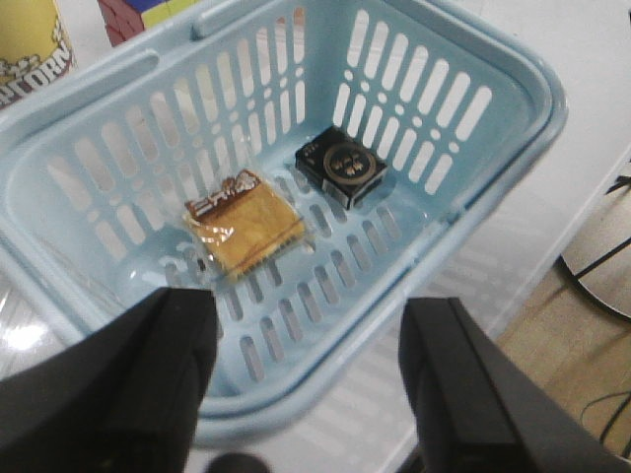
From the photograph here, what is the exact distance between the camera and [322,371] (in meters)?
0.207

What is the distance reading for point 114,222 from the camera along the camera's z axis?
36.6 cm

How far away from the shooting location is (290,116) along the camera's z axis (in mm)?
464

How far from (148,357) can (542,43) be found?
64.8cm

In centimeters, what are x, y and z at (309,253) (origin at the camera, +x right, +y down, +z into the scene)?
(-0.6, 3.5, 43.4)

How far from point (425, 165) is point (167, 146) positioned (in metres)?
0.236

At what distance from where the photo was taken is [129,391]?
7.8 centimetres

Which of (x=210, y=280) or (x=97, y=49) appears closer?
(x=210, y=280)

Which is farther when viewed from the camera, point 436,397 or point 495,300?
point 495,300

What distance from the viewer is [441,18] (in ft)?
1.103

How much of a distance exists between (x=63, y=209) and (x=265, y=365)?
0.186 metres

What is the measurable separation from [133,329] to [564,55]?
0.645 metres

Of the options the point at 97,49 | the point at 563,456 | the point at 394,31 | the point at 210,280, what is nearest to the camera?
the point at 563,456

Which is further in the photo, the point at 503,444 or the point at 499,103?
the point at 499,103

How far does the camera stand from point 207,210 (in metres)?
0.377

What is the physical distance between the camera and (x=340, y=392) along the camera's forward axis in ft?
1.255

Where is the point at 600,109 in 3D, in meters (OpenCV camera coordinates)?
(0.324, -0.119, 0.555)

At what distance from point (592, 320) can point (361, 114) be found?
1.098 metres

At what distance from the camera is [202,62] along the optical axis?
0.338 meters

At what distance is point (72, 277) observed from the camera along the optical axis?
233 millimetres

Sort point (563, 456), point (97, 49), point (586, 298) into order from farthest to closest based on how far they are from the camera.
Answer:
point (586, 298) > point (97, 49) > point (563, 456)

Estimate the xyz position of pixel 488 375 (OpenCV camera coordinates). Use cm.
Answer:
(3.0, 2.8, 8.4)

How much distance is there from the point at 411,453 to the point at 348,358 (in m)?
0.199
